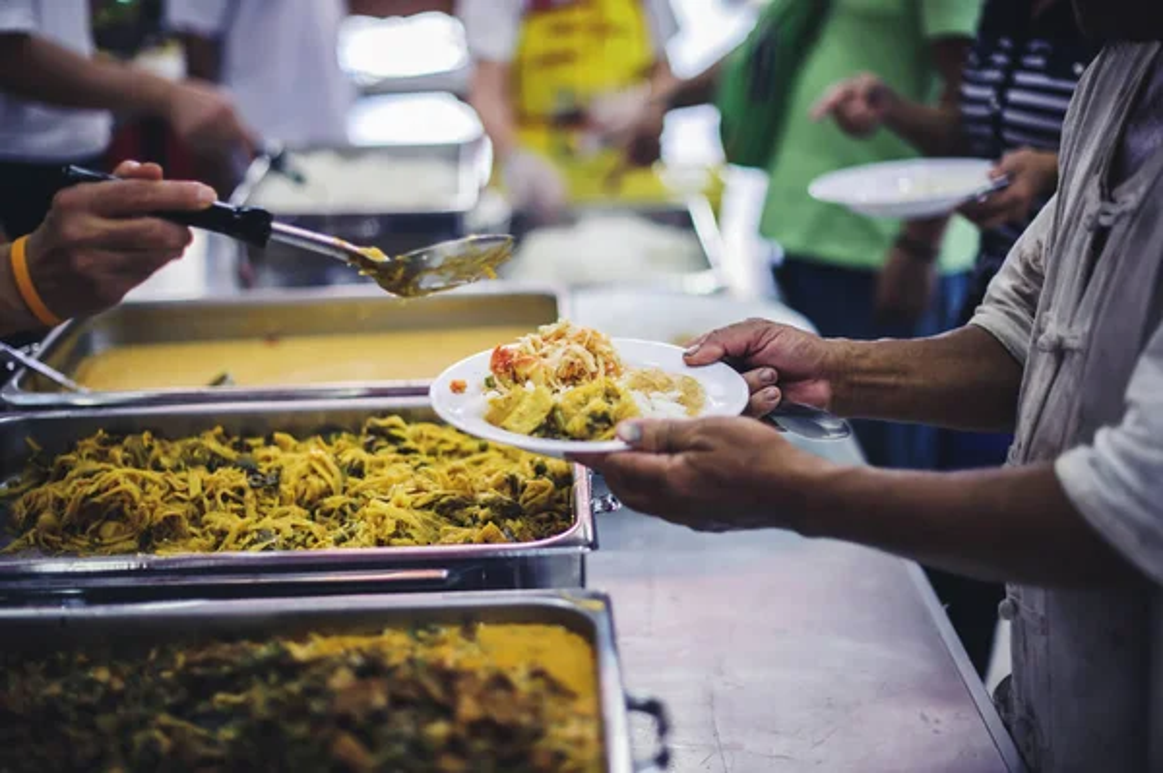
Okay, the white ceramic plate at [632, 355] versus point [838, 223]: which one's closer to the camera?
The white ceramic plate at [632, 355].
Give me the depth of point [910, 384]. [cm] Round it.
115 centimetres.
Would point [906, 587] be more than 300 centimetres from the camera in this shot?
No.
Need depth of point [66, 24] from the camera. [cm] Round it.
164 centimetres.
